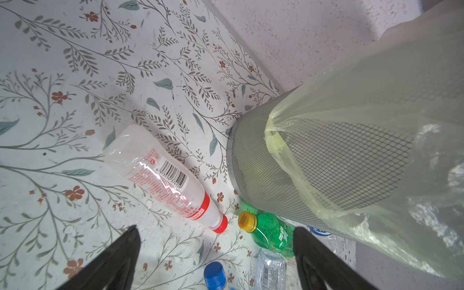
**Question:** camera frame (x forward, y right, z down): where is the green bottle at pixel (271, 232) relative to the fingertip point, in cm?
**Answer:** 19.6, 9.1, 9.9

